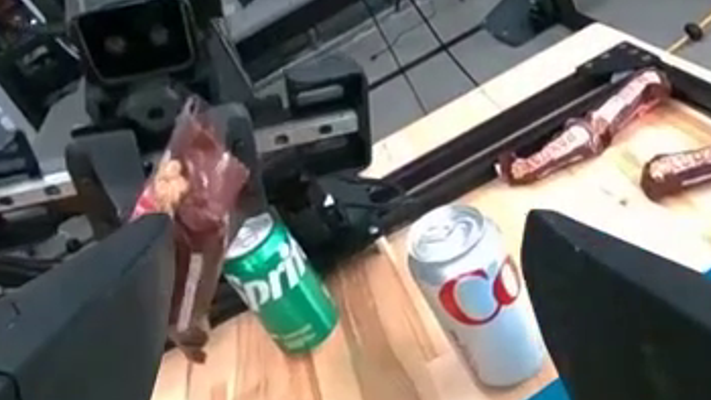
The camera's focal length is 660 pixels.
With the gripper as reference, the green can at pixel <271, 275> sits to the left.
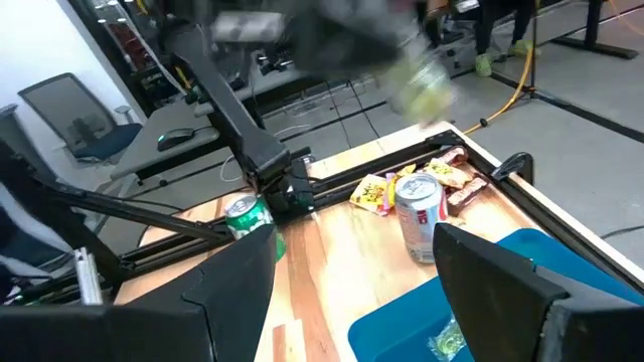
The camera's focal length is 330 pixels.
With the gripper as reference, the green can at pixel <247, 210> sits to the left.
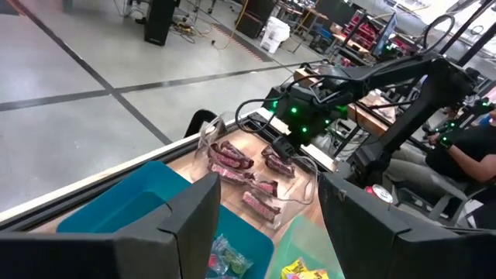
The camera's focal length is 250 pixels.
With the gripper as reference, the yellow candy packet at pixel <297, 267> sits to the right.
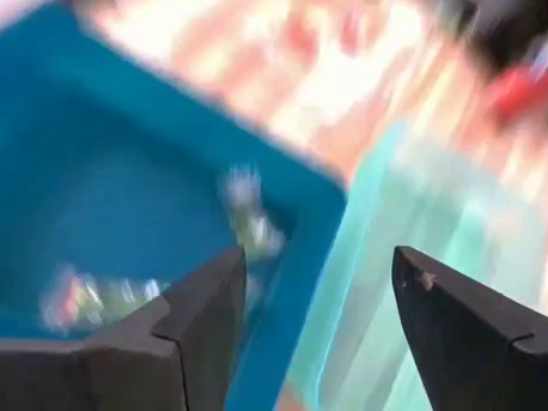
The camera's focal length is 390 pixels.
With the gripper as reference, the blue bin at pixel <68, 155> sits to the left.
